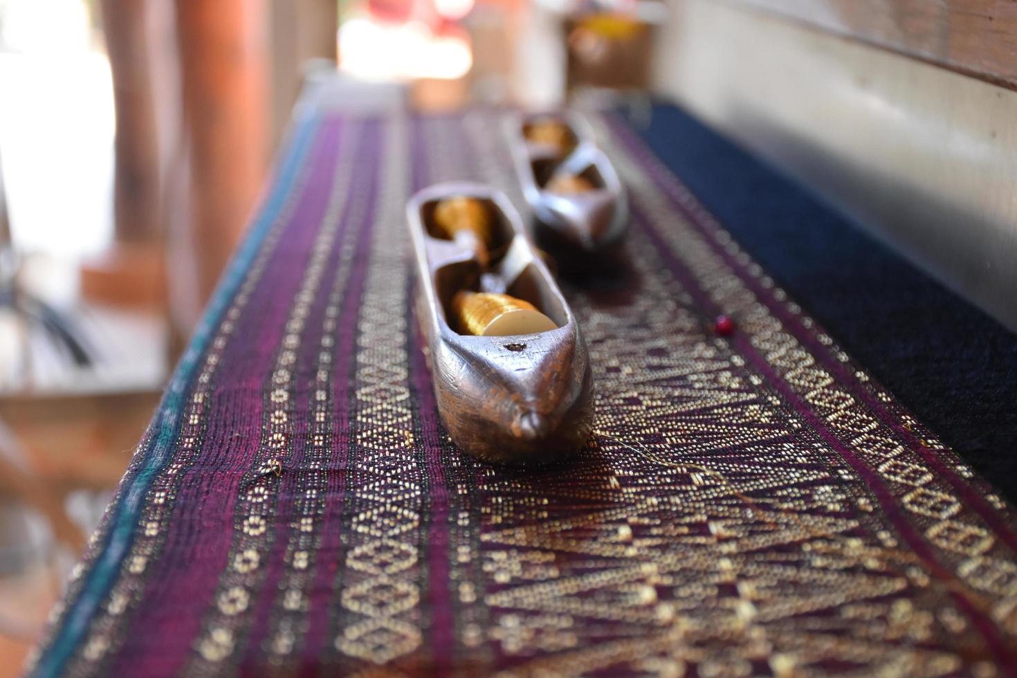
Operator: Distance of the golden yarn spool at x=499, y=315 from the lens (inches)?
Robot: about 17.4 inches
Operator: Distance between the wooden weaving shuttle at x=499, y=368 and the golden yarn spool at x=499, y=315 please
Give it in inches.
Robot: about 1.3 inches
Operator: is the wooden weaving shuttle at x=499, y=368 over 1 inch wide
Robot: yes
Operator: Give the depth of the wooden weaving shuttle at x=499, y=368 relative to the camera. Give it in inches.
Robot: about 16.2 inches
